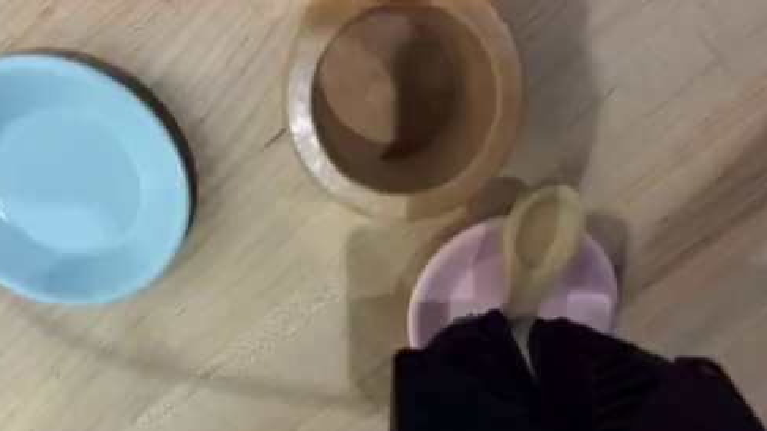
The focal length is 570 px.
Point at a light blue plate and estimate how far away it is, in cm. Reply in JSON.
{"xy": [52, 174], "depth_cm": 18.5}
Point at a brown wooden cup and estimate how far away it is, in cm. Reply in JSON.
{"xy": [403, 103], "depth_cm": 18.5}
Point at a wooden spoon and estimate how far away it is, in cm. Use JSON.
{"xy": [540, 237], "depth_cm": 20.7}
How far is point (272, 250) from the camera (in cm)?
20.6
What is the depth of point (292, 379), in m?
0.228
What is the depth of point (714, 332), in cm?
23.8
